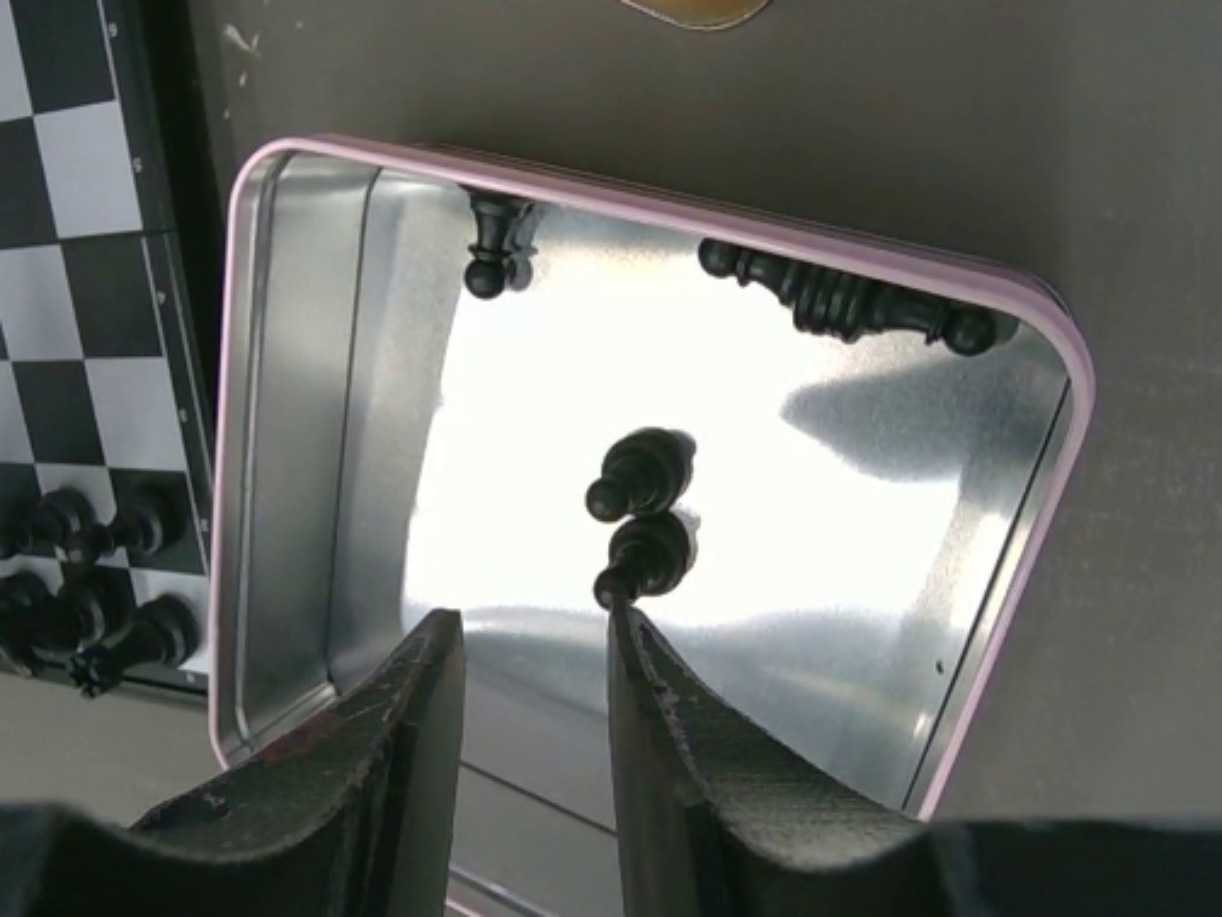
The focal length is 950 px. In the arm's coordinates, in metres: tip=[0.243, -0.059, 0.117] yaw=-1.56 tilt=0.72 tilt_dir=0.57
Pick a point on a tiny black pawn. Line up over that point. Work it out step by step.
Tiny black pawn: pixel (163, 631)
Where the gripper would land: (713, 478)
Offset right in the picture ~ -0.173 m
Offset up in the picture ~ -0.067 m
Picture right, in the arm's axes = (cos(yaw), sin(yaw)) = (cos(-1.56), sin(-1.56)) = (0.011, -1.000)
Picture up, in the arm's axes = (-sin(yaw), cos(yaw)) = (1.000, 0.011)
Move = offset right * picture right + offset up * picture up = -0.173 * (0.011, -1.000) + (-0.067) * (1.000, 0.011) = (-0.069, 0.172) m
Target = tip + move = (0.243, -0.059) + (-0.069, 0.172) = (0.174, 0.113) m
Length of the move = sqrt((-0.069)**2 + 0.172**2) = 0.185 m
Lined up already (within 0.02 m)? 0.185 >= 0.02, so no
